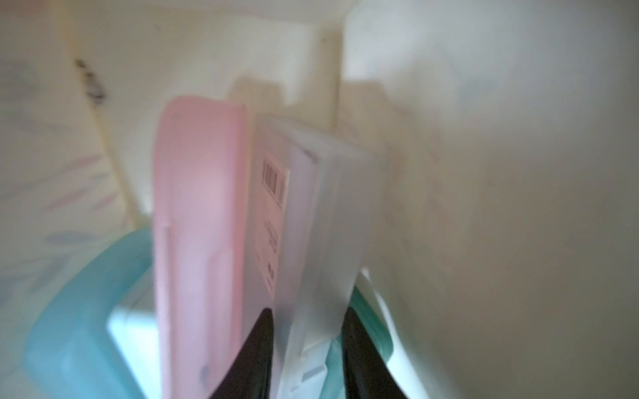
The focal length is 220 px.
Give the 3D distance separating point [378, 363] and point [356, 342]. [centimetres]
0.9
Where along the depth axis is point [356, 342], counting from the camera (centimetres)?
7.4
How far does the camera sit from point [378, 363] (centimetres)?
6.5
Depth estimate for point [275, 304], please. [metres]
0.091
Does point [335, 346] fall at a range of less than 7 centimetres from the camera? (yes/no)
No
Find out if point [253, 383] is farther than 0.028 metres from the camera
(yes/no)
Yes
